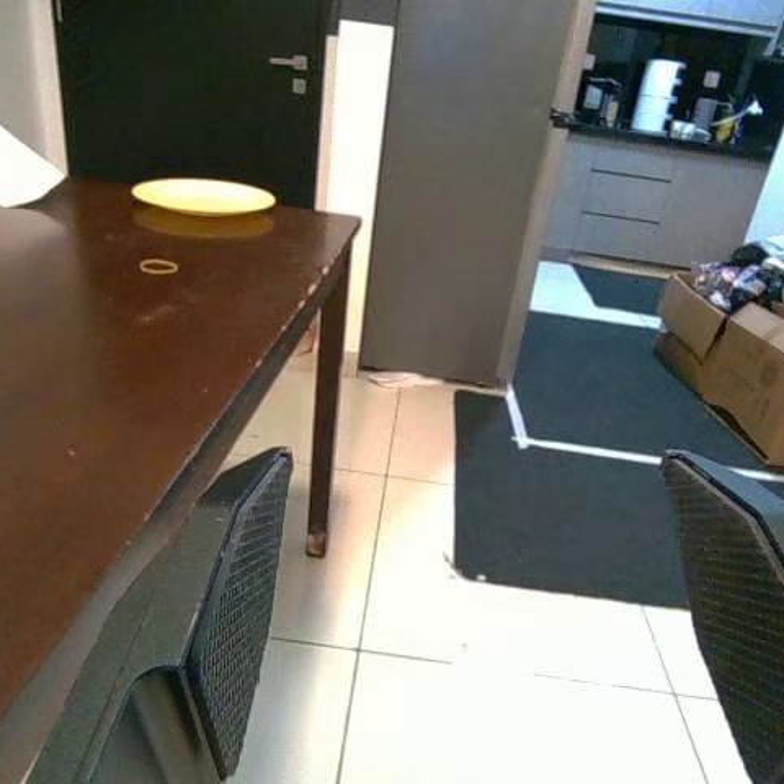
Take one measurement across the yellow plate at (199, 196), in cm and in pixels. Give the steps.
Actual size ≈ 19.6 cm
Opposite edges: (134, 196), (273, 196)
Apparent size = 273 − 134 = 139 px
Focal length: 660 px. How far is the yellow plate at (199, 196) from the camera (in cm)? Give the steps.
Depth = focal length × actual size ÷ apparent size = 660 × 19.6 ÷ 139 = 93.1 cm
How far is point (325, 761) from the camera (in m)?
0.892
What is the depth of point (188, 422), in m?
0.396
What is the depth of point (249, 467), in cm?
10.2
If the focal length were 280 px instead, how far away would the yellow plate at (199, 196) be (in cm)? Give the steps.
Depth = focal length × actual size ÷ apparent size = 280 × 19.6 ÷ 139 = 39.5 cm
